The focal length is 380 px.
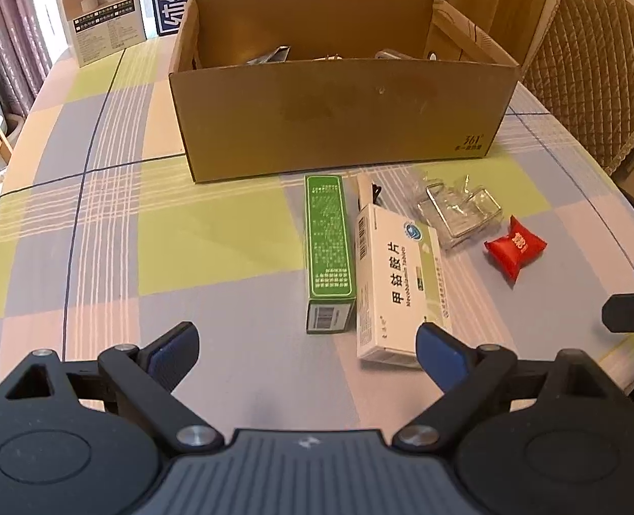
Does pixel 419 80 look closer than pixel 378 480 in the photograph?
No

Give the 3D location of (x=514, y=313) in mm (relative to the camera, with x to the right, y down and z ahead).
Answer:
(174, 51, 301)

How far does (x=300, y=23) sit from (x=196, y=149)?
24.7cm

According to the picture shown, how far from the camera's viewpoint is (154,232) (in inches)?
12.85

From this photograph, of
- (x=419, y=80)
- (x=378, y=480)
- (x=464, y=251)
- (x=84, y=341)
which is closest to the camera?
(x=378, y=480)

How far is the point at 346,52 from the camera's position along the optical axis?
475mm

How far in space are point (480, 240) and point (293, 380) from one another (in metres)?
0.219

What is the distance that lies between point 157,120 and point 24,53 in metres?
1.321

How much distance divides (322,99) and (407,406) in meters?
0.255

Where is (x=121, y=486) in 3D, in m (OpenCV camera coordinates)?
(-0.030, 0.036, 0.045)

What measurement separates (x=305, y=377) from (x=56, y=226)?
0.944 ft

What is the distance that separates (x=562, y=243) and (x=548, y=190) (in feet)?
0.264

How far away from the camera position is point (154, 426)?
0.063 m

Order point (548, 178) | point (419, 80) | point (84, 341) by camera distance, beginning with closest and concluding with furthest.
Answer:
1. point (84, 341)
2. point (419, 80)
3. point (548, 178)

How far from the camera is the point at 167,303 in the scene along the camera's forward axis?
0.289m

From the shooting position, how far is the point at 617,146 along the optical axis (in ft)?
2.198

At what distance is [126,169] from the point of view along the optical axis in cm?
36.8

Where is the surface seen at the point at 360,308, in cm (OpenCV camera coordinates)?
(3.0, 3.5, 26.0)

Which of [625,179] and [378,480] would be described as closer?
[378,480]

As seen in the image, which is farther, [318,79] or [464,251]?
[464,251]

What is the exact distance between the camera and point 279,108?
30.3cm

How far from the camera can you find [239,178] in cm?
36.9

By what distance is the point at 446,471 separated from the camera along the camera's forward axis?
0.173 ft
